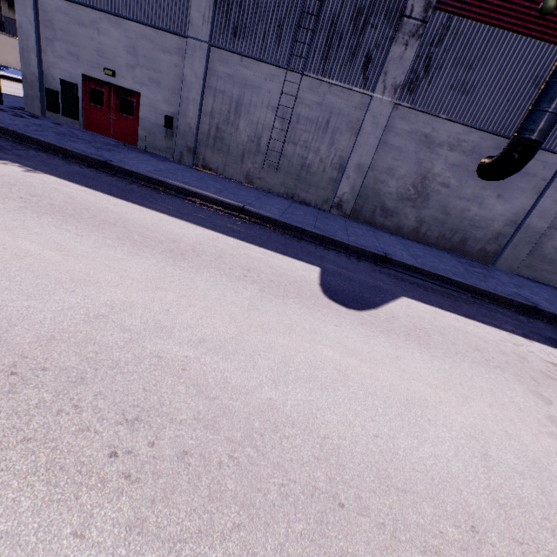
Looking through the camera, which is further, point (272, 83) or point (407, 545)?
point (272, 83)

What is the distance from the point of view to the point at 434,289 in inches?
330

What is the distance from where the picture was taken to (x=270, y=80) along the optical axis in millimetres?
11781

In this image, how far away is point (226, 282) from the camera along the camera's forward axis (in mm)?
5199

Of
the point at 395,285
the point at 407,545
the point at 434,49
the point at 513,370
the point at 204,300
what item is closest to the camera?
the point at 407,545

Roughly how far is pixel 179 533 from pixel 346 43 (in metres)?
14.5

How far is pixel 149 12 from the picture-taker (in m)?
11.6

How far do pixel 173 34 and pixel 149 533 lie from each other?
1587 cm

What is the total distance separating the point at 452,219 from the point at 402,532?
13.3 meters

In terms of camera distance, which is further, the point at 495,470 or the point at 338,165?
the point at 338,165

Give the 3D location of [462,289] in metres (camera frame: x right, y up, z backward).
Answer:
(5.94, -0.35, -8.98)

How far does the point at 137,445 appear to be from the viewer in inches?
92.9

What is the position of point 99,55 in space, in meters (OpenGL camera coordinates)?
(-8.06, 10.06, -12.55)

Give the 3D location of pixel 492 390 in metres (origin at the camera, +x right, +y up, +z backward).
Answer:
(3.51, -1.84, -4.58)

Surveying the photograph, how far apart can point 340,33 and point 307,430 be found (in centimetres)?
1372

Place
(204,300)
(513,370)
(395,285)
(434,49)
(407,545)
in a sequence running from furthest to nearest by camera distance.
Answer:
(434,49) → (395,285) → (513,370) → (204,300) → (407,545)

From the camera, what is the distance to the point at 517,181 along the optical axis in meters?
11.6

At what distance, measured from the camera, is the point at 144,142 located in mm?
13719

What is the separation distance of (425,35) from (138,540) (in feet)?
49.7

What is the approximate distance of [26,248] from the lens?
4.35m

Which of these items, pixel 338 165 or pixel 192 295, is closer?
pixel 192 295

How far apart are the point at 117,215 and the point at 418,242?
12173 millimetres

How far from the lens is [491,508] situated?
277 cm
